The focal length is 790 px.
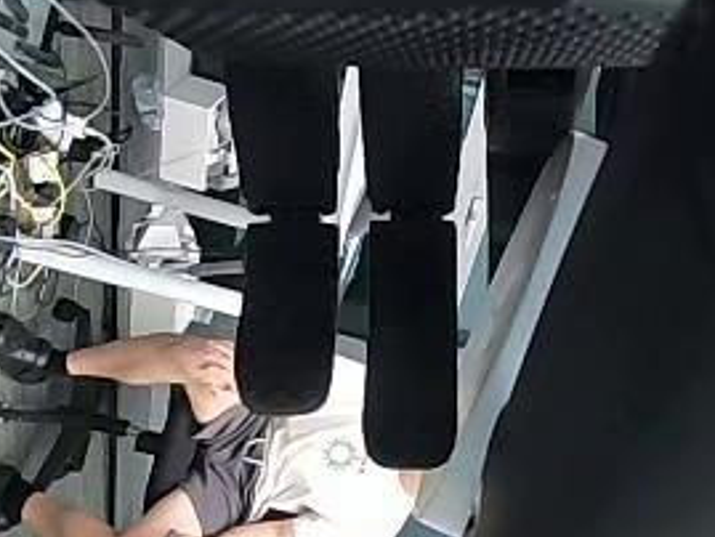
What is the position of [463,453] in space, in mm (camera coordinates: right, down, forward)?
(16, 28, 118)

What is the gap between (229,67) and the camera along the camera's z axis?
4.96 inches

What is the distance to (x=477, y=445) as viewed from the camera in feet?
0.384

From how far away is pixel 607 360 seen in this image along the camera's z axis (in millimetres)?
52

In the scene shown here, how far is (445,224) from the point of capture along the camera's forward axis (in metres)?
0.139

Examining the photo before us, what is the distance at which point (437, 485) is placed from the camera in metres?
0.123

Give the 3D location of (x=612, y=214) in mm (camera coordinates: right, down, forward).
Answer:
(17, -4, 52)

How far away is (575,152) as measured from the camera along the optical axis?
0.094m

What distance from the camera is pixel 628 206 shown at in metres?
0.051

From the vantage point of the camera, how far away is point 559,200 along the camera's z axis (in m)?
0.095

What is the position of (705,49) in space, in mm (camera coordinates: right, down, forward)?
(21, -13, 46)

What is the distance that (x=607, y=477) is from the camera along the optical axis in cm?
5.3
